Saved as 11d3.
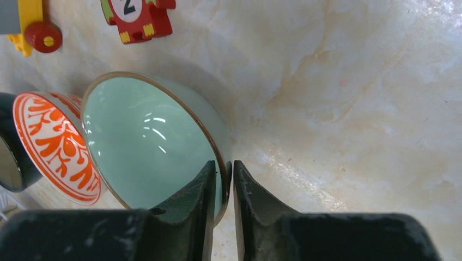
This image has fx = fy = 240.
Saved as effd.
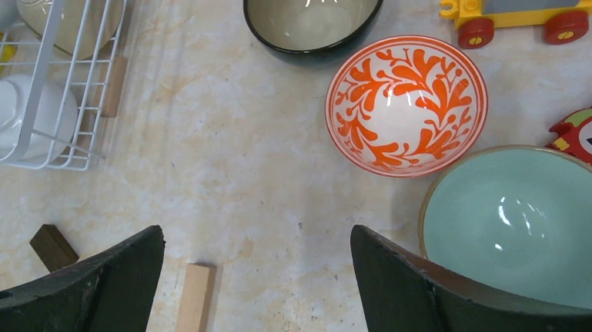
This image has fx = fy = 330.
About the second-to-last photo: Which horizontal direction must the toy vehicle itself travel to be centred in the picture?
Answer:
right
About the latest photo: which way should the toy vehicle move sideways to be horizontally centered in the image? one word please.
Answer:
left
